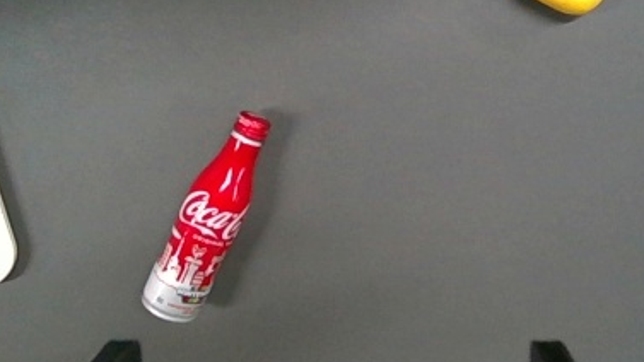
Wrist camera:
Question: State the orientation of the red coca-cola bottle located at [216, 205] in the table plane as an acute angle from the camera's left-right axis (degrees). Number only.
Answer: 64

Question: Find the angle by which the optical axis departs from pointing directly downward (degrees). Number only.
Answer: 14

